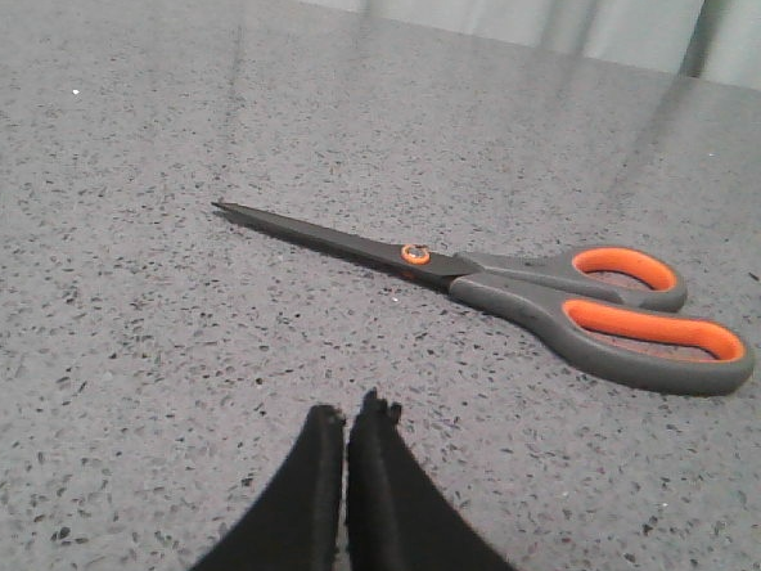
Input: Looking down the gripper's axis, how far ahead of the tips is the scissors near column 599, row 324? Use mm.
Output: Looks like 107 millimeters.
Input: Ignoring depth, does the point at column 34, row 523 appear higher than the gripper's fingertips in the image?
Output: No.
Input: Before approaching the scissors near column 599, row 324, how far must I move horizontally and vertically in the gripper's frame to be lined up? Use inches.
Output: The gripper should go 3.6 inches to the right and 1.0 inches down.
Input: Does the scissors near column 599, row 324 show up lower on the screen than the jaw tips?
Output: No.
